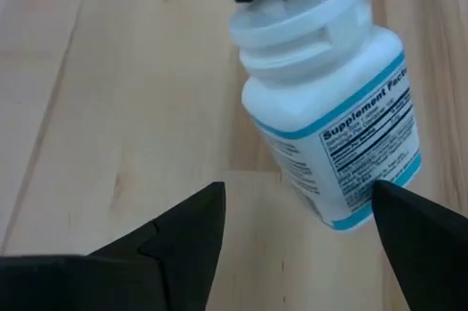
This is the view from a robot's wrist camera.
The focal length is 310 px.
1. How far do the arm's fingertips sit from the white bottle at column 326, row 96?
1.6 inches away.
